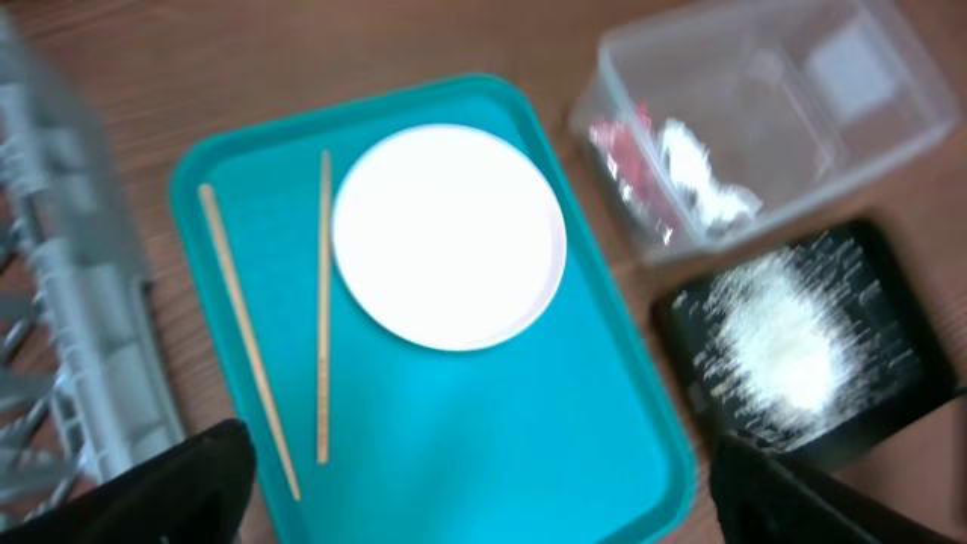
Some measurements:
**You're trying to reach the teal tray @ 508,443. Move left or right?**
To grasp the teal tray @ 508,443, the jaws have to slide right.

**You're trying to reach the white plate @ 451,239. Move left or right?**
To grasp the white plate @ 451,239, the jaws have to slide left.

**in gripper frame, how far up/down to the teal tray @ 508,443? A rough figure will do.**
In the tool frame, the vertical correction needed to align with the teal tray @ 508,443 is 8 in down.

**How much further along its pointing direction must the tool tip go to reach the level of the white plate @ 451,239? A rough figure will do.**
The fingertips would draw even with the white plate @ 451,239 after a forward move of 12 in.

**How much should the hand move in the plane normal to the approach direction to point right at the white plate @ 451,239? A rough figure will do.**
The sideways and vertical offset from the gripper's axis to the white plate @ 451,239 is 1 in left and 3 in down.

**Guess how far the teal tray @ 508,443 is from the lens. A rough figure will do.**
The distance between the lens and the teal tray @ 508,443 is 15 in.

